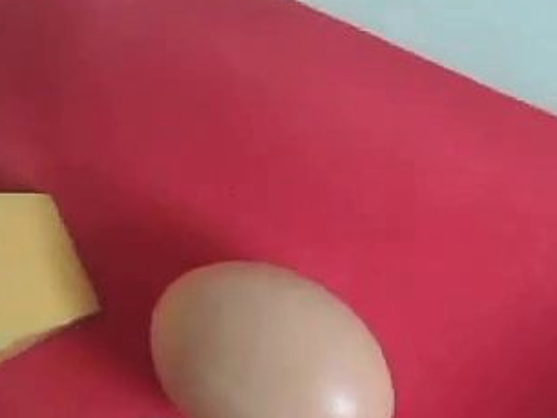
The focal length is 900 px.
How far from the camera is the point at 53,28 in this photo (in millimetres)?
223

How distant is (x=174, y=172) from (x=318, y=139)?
0.119 feet

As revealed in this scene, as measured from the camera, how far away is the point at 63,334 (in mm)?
218

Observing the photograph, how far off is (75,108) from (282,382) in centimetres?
8.5

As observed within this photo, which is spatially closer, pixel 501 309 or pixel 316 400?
pixel 316 400

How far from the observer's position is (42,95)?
0.729ft

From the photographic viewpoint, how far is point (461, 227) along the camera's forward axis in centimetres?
22.1

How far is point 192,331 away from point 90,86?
2.70 inches

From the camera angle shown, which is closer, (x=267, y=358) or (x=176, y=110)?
(x=267, y=358)

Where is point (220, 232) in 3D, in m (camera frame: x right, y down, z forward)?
(-0.014, 0.006, 0.222)

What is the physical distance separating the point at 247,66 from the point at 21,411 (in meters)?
0.10

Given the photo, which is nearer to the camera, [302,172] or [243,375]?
[243,375]

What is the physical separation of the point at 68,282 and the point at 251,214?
45mm

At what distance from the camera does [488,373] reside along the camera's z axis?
0.22m

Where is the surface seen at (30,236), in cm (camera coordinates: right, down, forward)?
(-5.5, 0.6, 20.6)

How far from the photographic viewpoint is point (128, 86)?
0.732 ft

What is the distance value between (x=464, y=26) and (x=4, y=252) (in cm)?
13.1

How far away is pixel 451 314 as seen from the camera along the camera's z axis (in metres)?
0.22

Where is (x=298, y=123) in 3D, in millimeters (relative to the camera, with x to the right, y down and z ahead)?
(5, -21, 223)

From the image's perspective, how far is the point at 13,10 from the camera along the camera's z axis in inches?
8.76

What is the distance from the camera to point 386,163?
0.22 metres
